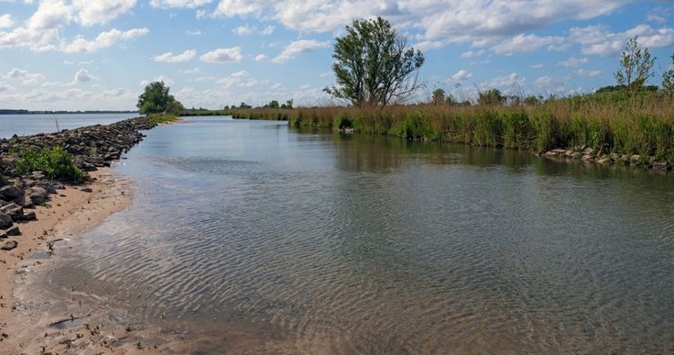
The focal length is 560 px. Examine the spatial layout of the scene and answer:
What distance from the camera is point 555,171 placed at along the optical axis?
1616 centimetres

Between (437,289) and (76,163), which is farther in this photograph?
(76,163)

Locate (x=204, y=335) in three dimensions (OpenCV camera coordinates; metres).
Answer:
(-1.11, 1.32, 4.67)

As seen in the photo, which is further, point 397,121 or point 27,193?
point 397,121

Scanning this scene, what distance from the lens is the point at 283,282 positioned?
604cm

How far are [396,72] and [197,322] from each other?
169 feet

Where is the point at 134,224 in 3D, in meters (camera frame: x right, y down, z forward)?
(-3.22, 0.74, 8.87)

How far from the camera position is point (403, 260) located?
6893 mm

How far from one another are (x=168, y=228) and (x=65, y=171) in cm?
599

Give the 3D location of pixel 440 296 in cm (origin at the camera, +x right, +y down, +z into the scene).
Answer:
(104, 120, 563)

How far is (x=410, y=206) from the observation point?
34.1 feet

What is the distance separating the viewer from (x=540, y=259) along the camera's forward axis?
6965mm

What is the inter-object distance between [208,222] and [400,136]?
1033 inches

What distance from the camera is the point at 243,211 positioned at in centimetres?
995

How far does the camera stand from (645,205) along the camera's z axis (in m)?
10.5

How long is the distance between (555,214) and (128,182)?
998cm

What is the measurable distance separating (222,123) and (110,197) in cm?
5912

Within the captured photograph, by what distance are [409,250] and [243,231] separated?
2590 millimetres

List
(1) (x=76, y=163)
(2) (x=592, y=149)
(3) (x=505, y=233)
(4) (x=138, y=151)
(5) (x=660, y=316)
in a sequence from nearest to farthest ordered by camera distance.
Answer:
(5) (x=660, y=316), (3) (x=505, y=233), (1) (x=76, y=163), (2) (x=592, y=149), (4) (x=138, y=151)

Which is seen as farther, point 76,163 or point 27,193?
point 76,163

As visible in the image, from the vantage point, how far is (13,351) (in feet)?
14.0

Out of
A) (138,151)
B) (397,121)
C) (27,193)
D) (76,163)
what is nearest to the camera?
(27,193)

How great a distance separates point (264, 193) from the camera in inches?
479
